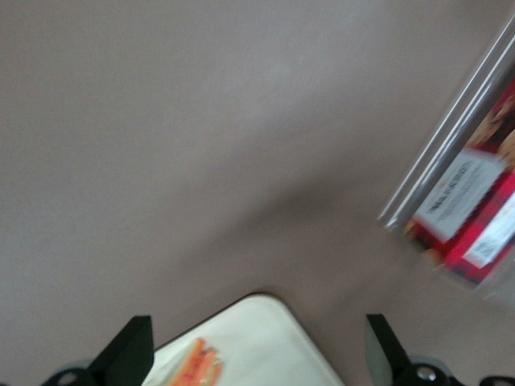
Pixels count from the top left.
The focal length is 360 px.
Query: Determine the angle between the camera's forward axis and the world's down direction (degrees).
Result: 14
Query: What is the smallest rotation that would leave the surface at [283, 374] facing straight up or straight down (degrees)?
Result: 0
